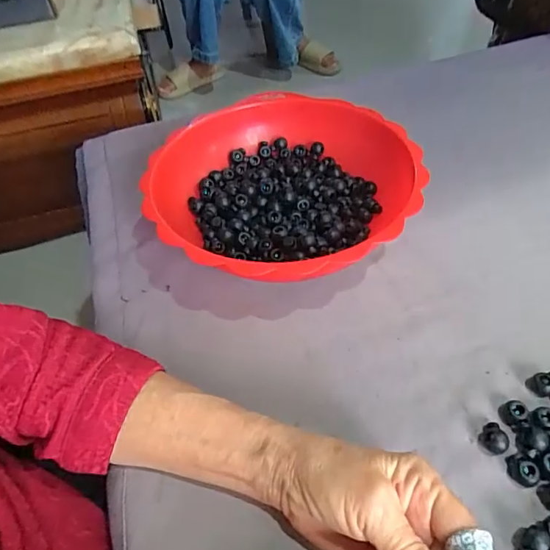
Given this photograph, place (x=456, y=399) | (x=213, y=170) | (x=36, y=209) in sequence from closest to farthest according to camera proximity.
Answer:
(x=456, y=399)
(x=213, y=170)
(x=36, y=209)

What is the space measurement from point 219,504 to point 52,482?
187 mm

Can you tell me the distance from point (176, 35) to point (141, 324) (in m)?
2.064

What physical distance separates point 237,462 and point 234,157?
1.052 ft

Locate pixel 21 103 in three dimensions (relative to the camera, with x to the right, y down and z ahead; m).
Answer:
(-0.548, -0.374, 1.029)

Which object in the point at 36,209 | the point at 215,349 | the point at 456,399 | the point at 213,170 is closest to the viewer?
the point at 456,399

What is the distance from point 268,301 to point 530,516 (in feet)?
0.758

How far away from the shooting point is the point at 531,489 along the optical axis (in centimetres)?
30.5

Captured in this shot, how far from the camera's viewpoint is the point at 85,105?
105.9 cm

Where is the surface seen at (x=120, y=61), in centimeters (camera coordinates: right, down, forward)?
(-32.1, -44.7, 97.8)

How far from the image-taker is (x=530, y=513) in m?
0.297

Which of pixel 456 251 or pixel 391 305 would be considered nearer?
pixel 391 305

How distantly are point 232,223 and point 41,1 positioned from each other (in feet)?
3.050

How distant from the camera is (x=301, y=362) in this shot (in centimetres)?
37.1

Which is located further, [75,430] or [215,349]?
[215,349]

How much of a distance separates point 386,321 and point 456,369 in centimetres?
6.3

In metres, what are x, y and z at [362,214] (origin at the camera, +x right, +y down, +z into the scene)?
(0.082, -0.058, 0.445)

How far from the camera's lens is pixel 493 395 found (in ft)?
1.121

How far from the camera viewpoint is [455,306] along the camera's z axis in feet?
1.302

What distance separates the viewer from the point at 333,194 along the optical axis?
454mm

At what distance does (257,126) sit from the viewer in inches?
19.17

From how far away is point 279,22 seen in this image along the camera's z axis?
1.702m

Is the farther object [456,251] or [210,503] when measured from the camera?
[456,251]
